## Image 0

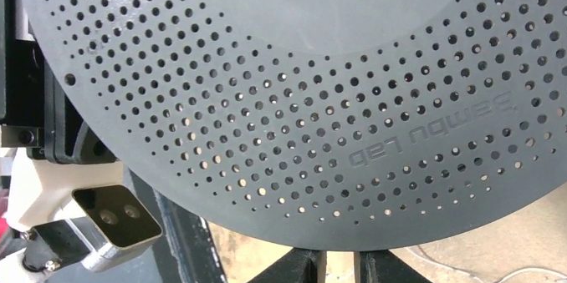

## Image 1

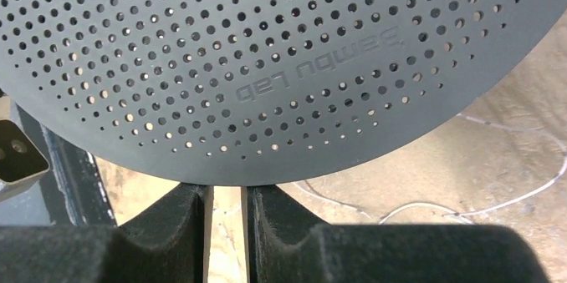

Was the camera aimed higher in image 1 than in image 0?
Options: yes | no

no

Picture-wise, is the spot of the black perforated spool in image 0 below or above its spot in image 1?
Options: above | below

below

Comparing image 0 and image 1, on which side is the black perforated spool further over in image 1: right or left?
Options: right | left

left

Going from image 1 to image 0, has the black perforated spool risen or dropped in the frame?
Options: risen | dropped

dropped

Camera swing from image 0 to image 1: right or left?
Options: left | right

right

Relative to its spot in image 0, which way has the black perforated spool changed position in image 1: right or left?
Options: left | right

left

